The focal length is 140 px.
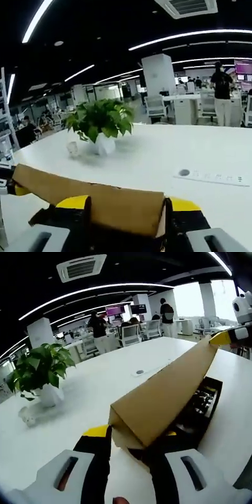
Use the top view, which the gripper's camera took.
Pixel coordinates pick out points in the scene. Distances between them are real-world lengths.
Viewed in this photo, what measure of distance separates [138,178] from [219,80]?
2586mm

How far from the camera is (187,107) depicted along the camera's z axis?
9.325ft

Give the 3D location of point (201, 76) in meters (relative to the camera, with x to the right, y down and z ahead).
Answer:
(3.490, -2.374, 5.377)

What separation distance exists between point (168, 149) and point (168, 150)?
13 millimetres

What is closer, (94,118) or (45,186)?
(45,186)

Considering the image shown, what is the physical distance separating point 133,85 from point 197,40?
3337 millimetres

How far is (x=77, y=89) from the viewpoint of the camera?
5.80 meters

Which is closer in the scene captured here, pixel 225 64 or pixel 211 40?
pixel 211 40

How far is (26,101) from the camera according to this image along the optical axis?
4818 millimetres

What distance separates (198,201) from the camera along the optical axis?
0.29 metres

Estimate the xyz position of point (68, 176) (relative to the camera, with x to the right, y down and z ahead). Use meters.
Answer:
(-0.261, 0.227, 0.548)

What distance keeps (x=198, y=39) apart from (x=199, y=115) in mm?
3024

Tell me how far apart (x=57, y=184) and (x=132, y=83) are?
601.3cm

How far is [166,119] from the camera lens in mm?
3310

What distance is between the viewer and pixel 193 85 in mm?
4758

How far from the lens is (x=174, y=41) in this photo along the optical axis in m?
4.00

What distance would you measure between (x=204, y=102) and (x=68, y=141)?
2786 millimetres

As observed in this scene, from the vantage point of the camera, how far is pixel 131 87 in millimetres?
5818

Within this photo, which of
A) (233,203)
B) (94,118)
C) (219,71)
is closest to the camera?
(233,203)

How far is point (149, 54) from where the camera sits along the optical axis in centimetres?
515.8

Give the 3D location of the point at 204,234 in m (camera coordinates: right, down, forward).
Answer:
(0.043, 0.058, 0.047)

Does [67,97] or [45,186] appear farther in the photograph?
[67,97]

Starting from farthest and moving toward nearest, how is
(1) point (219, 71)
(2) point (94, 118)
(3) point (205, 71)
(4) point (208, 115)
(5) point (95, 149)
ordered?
(3) point (205, 71)
(4) point (208, 115)
(1) point (219, 71)
(5) point (95, 149)
(2) point (94, 118)
